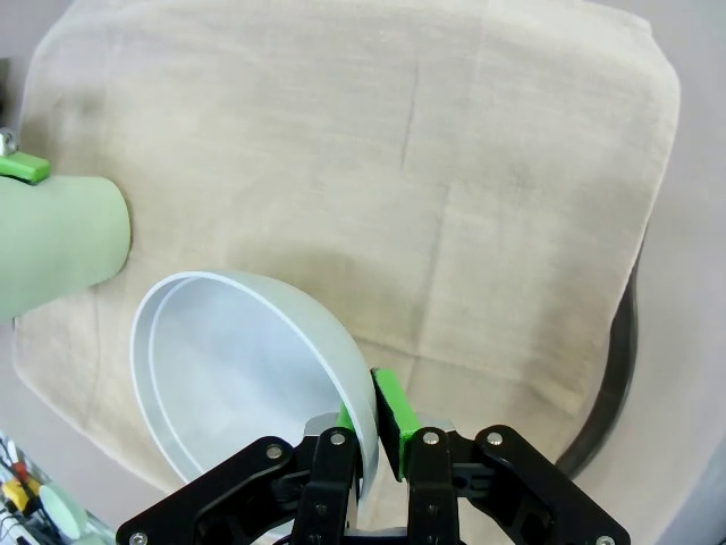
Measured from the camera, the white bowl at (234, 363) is 0.188 m away.
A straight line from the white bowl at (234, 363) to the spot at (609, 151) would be 0.194 m long.
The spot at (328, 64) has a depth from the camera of 0.173 m.
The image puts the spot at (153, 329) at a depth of 0.171 m.
